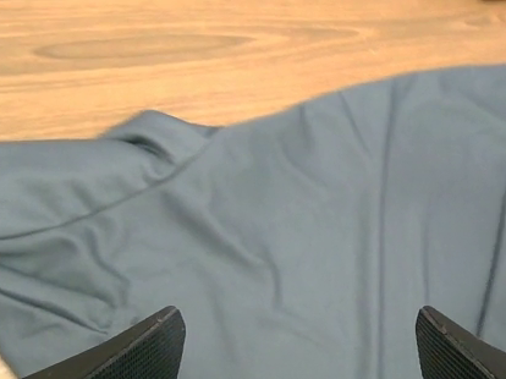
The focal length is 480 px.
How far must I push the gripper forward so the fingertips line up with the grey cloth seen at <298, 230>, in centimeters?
Approximately 16.3 cm.
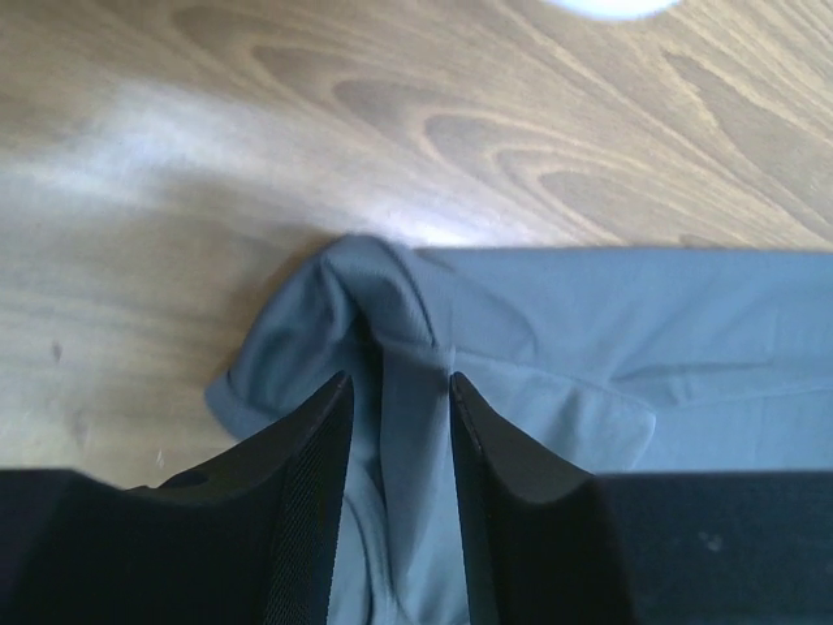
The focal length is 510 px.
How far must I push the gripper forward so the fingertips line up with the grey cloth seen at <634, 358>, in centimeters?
Approximately 6.6 cm.
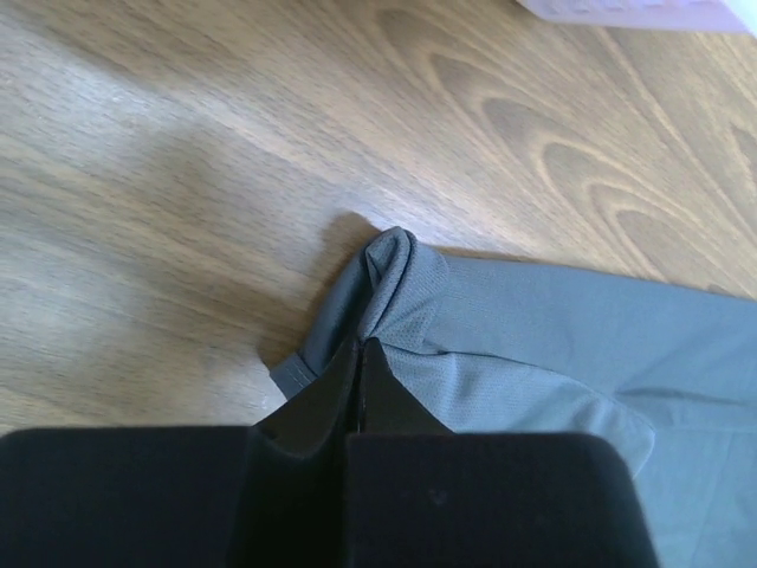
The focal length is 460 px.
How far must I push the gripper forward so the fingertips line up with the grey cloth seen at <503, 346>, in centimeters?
Approximately 3.1 cm.
